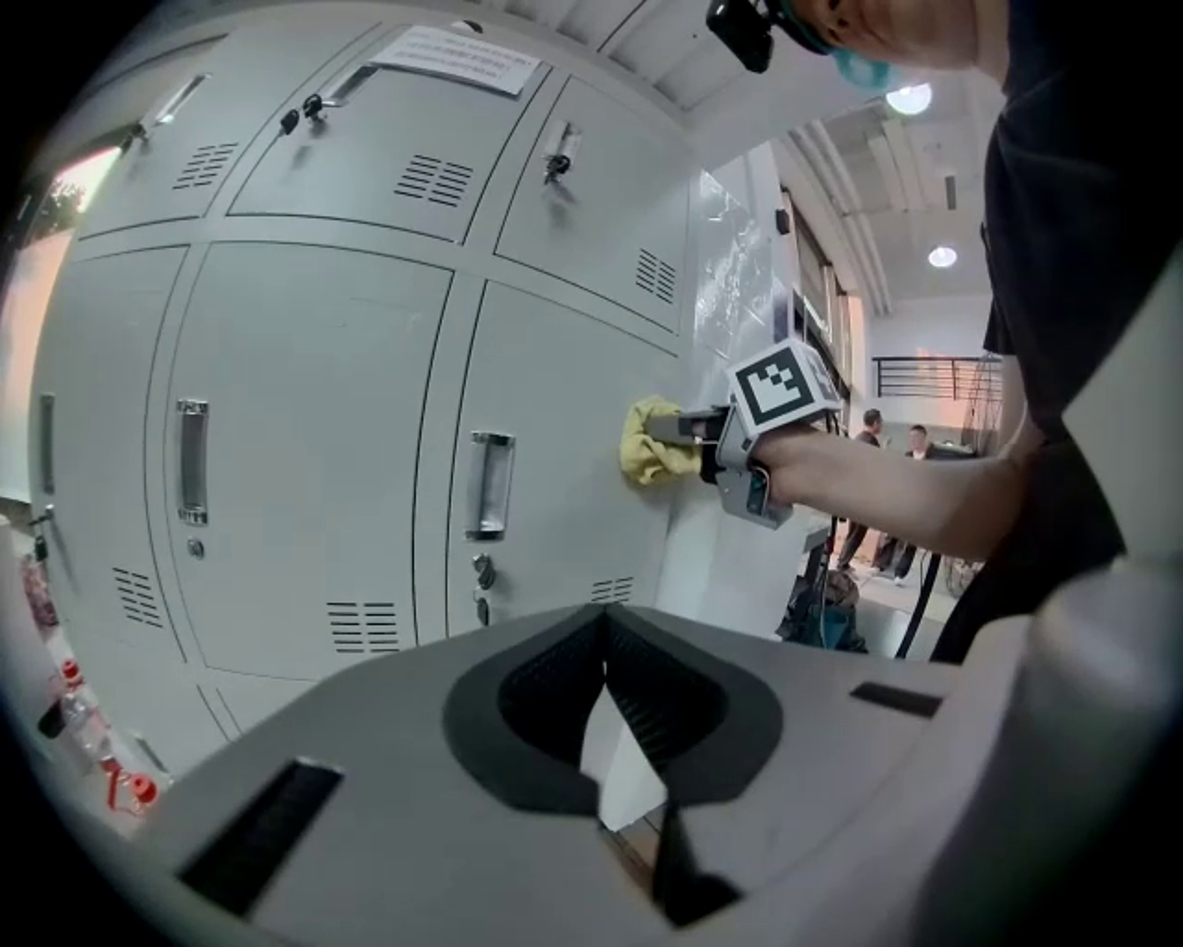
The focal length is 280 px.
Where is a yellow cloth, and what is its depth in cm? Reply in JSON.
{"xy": [647, 461], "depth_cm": 33.2}
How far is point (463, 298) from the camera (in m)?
0.221
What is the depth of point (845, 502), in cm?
18.7
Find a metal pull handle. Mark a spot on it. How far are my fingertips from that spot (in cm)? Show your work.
Where the fingertips would meet: pixel (614, 600), depth ≈ 11.0 cm
Metal pull handle: pixel (490, 468), depth ≈ 25.8 cm
Forward = object depth - fingertip depth = 25.8 - 11.0 = 14.8 cm
Right of the fingertips ≈ -10.9 cm
Down from the fingertips ≈ -5.6 cm
Straight-line distance = √(forward² + right² + down²) = √(14.8² + (-10.9)² + (-5.6)²) = 19.2 cm
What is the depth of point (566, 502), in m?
0.307
